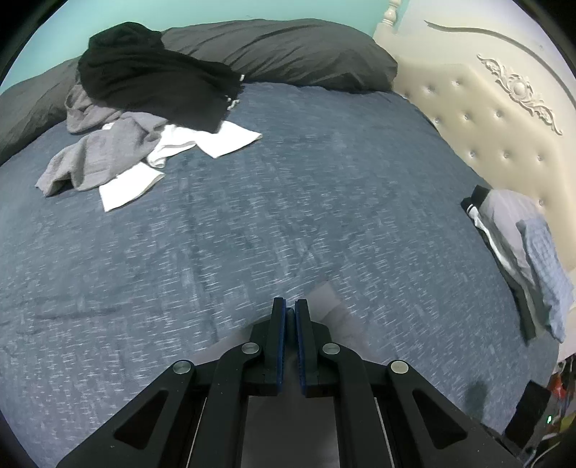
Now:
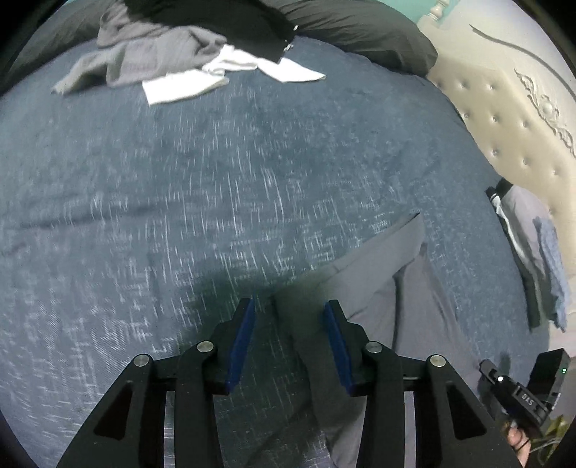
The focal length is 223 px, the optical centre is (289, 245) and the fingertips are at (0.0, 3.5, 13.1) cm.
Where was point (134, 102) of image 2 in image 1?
[96, 209]
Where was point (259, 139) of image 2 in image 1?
[185, 237]
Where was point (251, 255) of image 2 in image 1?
[178, 340]
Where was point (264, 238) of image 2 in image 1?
[186, 326]
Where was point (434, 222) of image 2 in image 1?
[372, 273]
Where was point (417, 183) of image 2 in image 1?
[352, 234]
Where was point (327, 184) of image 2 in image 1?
[238, 271]
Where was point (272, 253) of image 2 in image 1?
[192, 338]
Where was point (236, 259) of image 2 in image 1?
[168, 343]
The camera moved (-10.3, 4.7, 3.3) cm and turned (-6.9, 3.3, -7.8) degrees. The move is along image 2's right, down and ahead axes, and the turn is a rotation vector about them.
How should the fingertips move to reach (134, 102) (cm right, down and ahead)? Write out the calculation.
Match in image 1: (96, 209)
Lens distortion: too large to triangulate
Depth by eye ≈ 16.6 cm
Right of the camera ≈ -17.6 cm
Down from the camera ≈ -16.3 cm
Offset = (right, down, depth) - fingertips = (-17.6, -16.3, 16.6) - (0.0, 3.5, 13.1) = (-17.6, -19.8, 3.5) cm
Between the fingers? no
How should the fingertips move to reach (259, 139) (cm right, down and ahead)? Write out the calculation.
Match in image 1: (185, 237)
Lens distortion: too large to triangulate
Depth by eye ≈ 19.9 cm
Right of the camera ≈ -3.0 cm
Down from the camera ≈ -10.3 cm
Offset = (right, down, depth) - fingertips = (-3.0, -10.3, 19.9) - (0.0, 3.5, 13.1) = (-3.0, -13.8, 6.8) cm
Between the fingers? no
